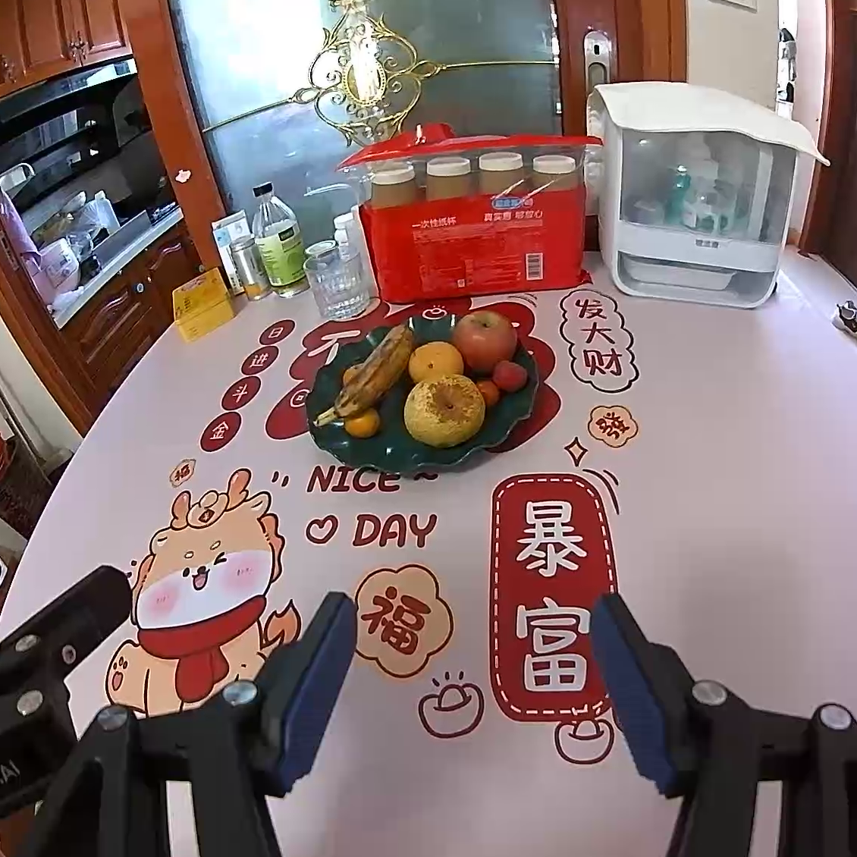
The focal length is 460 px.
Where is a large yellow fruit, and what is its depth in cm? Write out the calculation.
Pixel: (443, 411)
Edges: (403, 411), (485, 411)
Apparent span = 485 - 403 = 82 px
Physical span ≈ 7.2 cm
Distance = focal length × physical span / apparent span = 460 × 7.2 / 82 = 40.4 cm
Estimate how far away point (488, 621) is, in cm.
32.9
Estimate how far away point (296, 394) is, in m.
0.52
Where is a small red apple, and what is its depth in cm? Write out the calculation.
Pixel: (485, 335)
Edges: (461, 353), (511, 323)
Apparent span = √((511 - 461)² + (353 - 323)²) = 58 px
Physical span ≈ 6.0 cm
Distance = focal length × physical span / apparent span = 460 × 6.0 / 58 = 47.6 cm
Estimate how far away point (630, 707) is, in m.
0.09
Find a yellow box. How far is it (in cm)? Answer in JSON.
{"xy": [203, 308], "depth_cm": 63.5}
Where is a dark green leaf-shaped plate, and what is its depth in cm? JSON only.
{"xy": [393, 448], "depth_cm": 43.6}
